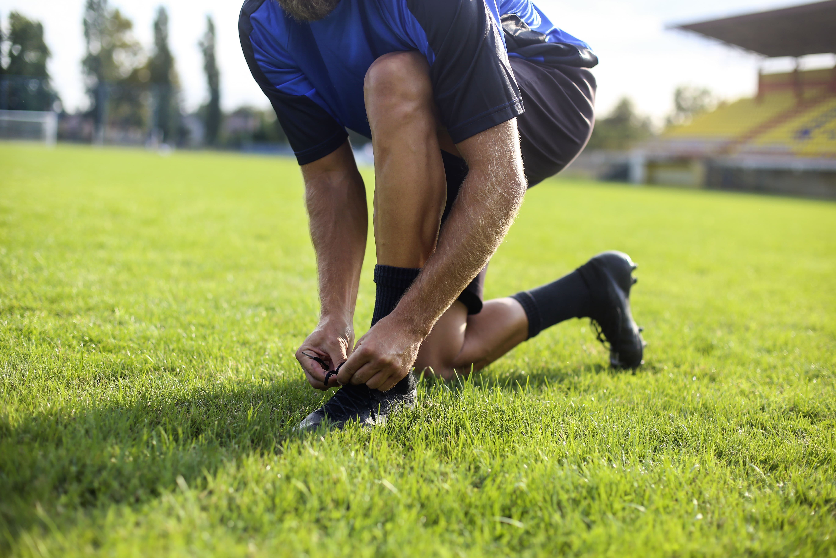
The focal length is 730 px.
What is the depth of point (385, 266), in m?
1.049
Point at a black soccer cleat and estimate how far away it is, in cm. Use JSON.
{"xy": [363, 405], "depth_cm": 100.5}
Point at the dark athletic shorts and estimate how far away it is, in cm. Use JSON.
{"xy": [539, 135], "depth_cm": 123.4}
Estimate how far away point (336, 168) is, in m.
1.298
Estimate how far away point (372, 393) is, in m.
1.016
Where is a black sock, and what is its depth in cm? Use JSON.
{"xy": [388, 304], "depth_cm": 104.7}
